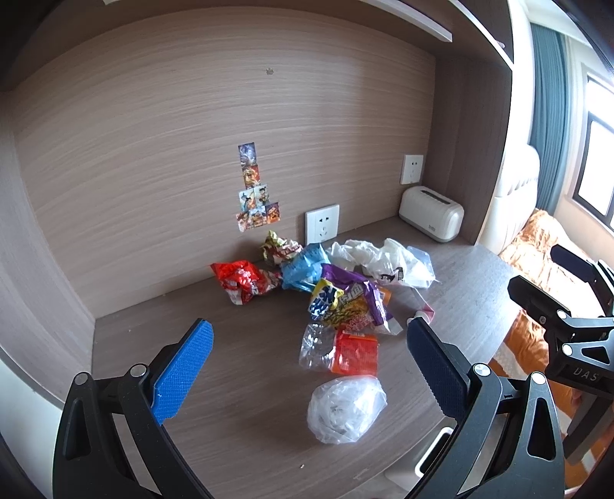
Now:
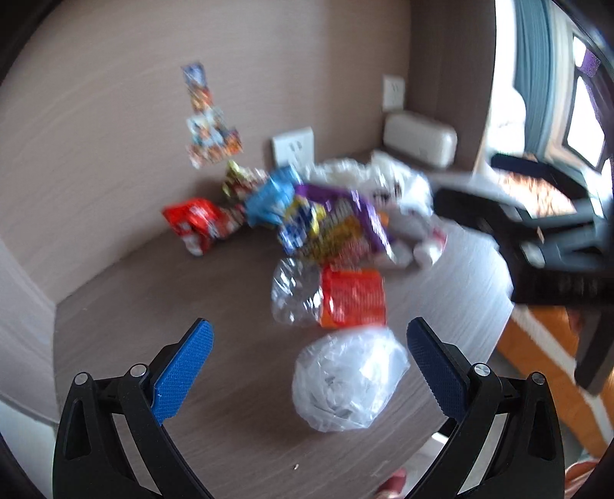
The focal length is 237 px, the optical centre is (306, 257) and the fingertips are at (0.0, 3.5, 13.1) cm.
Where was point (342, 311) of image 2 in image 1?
[347, 363]
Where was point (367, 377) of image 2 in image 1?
[358, 407]
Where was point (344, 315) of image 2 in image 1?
[348, 367]
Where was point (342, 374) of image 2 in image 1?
[342, 404]
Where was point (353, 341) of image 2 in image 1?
[352, 384]
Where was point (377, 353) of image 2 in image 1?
[366, 393]
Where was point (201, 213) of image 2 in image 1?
[246, 274]
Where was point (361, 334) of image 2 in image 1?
[358, 380]
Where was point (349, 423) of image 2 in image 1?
[343, 438]
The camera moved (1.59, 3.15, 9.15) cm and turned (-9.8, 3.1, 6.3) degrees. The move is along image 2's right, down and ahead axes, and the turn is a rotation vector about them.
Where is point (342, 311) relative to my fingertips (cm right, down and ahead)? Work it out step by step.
In image 1: (347, 363)
Lens distortion: small
Without the rotation = (347, 363) rotated by (9.8, -3.1, -6.3) degrees = (340, 313)
Shift in x = 340 - 342 = -2 px, too small to triangulate
Estimated depth ≈ 19.8 cm
Right of the camera = (x - centre x) * depth / focal length = (342 - 306) * 19.8 / 237 = 3.0 cm
Down from the camera = (y - centre y) * depth / focal length = (311 - 257) * 19.8 / 237 = 4.5 cm
Offset = (right, down, depth) - fingertips = (3.0, 4.5, 19.8) - (0.0, 3.5, 13.1) = (3.0, 1.0, 6.7) cm
Is that point where the fingertips would close? no
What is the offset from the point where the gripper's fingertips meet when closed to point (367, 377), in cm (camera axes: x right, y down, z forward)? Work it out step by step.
In image 1: (358, 407)
Lens distortion: too large to triangulate
Estimated depth ≈ 14.6 cm
Right of the camera ≈ 4.2 cm
Down from the camera ≈ 8.4 cm
Offset = (right, down, depth) - fingertips = (4.2, 8.4, 14.6) - (0.0, 3.5, 13.1) = (4.2, 4.9, 1.5) cm
Is that point where the fingertips would close? no
